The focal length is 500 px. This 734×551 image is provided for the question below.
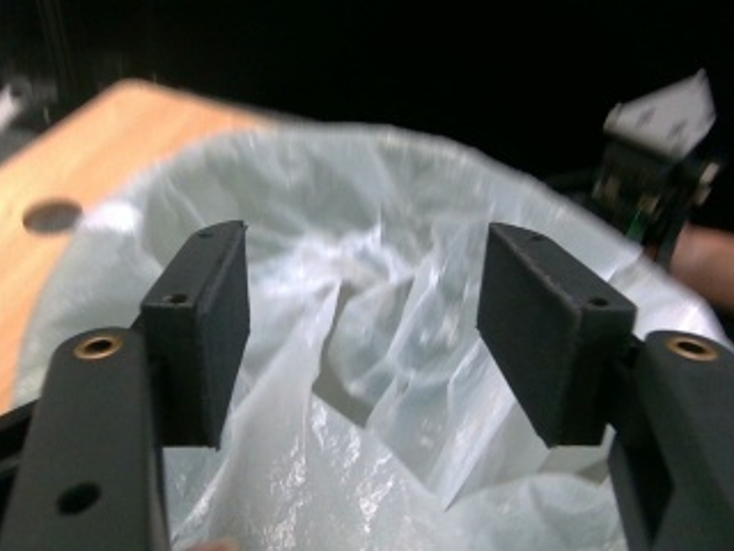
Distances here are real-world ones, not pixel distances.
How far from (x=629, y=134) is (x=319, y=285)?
243 millimetres

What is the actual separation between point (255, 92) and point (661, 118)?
1.209m

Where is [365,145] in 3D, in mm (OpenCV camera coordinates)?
(-1, -58, 224)

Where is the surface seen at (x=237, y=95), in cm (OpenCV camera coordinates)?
(-36.7, -50.9, 138.1)

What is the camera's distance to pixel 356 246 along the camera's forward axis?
0.683ft

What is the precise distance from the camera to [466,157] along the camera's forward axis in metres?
0.229

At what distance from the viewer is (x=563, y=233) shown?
0.701 feet

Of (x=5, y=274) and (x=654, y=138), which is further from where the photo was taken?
(x=5, y=274)

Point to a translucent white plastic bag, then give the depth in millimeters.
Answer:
(379,230), 213 millimeters

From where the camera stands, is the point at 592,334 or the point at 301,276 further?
the point at 301,276

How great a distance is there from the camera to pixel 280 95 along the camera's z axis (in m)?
1.320

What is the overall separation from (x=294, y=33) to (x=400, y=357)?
120.7cm

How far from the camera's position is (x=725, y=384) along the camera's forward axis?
69 millimetres

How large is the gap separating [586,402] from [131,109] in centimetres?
60.4

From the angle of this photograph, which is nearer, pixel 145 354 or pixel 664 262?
pixel 145 354

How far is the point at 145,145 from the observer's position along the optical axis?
1.691 feet

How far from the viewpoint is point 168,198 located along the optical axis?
0.181 meters

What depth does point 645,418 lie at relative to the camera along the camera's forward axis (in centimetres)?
7.3
